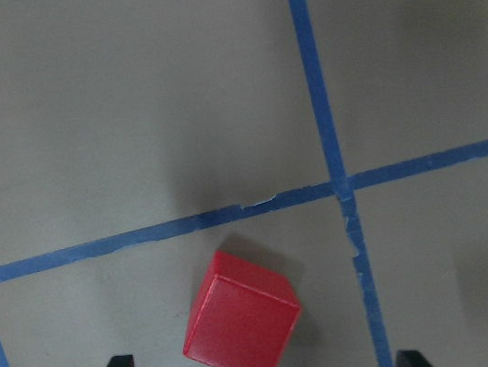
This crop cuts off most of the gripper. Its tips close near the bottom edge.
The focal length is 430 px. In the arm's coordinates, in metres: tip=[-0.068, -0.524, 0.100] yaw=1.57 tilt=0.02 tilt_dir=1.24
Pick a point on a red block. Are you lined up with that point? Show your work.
Red block: pixel (240, 319)
Where the gripper would land: (252, 309)
Gap right in the picture ≈ -0.006 m
Gap up in the picture ≈ -0.005 m
Picture right, in the arm's axes = (cos(yaw), sin(yaw)) = (cos(1.57), sin(1.57)) = (0.001, 1.000)
Picture up, in the arm's axes = (-sin(yaw), cos(yaw)) = (-1.000, 0.001)
Move = gap right · picture right + gap up · picture up = -0.006 · (0.001, 1.000) + (-0.005) · (-1.000, 0.001) = (0.005, -0.006) m
Target = tip + move = (-0.068, -0.524) + (0.005, -0.006) = (-0.063, -0.530) m
Distance to move = √(0.005² + (-0.006)²) = 0.008 m
Lined up (within 0.02 m)? 0.008 < 0.02, so yes
